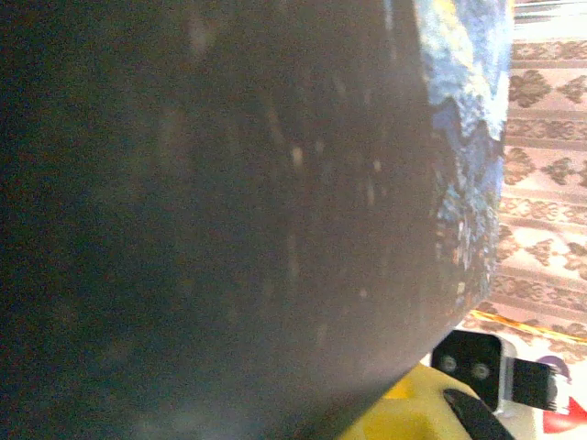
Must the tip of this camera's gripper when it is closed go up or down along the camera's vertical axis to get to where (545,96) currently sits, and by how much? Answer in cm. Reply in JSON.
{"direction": "up", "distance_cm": 25.4}

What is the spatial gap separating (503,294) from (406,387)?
672 millimetres

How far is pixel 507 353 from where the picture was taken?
7.69 inches

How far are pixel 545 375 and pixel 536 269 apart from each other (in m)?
0.513

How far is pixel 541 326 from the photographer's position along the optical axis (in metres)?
0.602

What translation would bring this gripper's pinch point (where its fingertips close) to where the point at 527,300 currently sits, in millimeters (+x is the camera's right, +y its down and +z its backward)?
(399, 104, -520)

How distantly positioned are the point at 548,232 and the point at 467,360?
0.532m

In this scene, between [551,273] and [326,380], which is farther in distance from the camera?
[551,273]

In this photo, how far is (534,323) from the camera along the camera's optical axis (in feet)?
1.992

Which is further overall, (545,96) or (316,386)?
(545,96)

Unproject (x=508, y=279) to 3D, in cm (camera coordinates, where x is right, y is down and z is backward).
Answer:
(37.6, 10.4, -62.9)

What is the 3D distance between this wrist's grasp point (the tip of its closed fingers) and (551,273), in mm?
671

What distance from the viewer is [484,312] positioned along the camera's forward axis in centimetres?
63.2

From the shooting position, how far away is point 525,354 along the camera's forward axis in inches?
24.02

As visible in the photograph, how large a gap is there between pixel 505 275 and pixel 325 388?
0.690 m

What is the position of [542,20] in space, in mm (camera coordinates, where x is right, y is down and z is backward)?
(428, -348, -616)

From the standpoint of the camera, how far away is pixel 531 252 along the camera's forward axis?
618 mm

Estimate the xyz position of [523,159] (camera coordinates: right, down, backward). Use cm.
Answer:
(40.5, -10.8, -63.3)

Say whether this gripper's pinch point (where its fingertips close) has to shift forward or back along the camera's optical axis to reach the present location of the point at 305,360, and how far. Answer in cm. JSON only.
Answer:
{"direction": "back", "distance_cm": 4.4}

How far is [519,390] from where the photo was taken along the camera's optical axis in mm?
187

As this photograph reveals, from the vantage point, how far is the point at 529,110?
63.3 cm

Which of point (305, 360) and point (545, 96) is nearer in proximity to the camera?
point (305, 360)

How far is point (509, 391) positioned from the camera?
18.7 cm

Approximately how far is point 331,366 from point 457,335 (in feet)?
0.612
